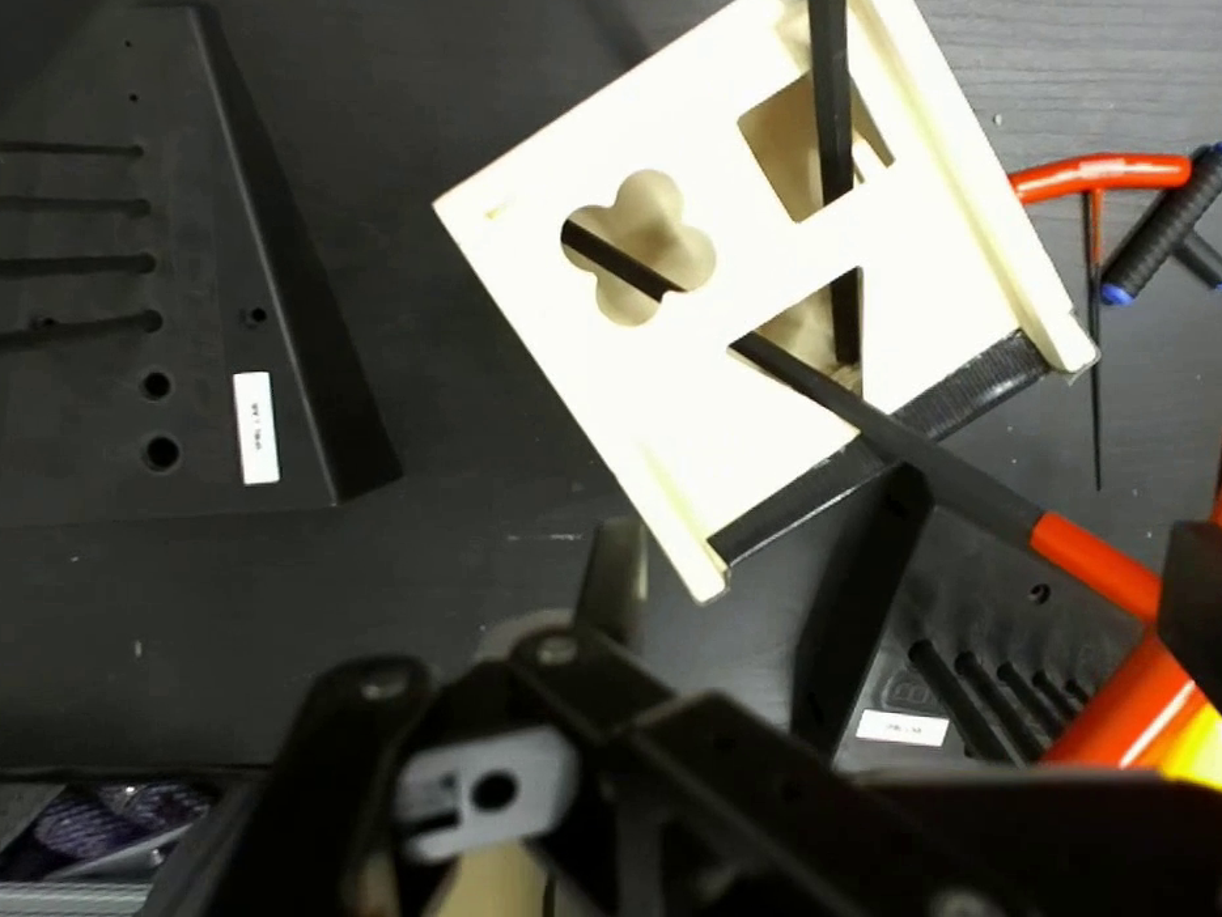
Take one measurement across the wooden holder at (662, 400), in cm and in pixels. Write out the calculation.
Actual size ≈ 13.8 cm
Edges: (560, 398), (986, 137)
Size in pixels = √((986 - 560)² + (398 - 137)²) = 500 px
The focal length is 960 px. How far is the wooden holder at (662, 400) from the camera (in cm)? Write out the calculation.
Distance = focal length × actual size / size in pixels = 960 × 13.8 / 500 = 26.5 cm
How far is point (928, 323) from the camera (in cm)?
28.3
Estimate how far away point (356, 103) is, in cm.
37.8
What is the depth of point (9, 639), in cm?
41.8
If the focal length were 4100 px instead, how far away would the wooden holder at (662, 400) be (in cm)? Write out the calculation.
Distance = focal length × actual size / size in pixels = 4100 × 13.8 / 500 = 113.2 cm
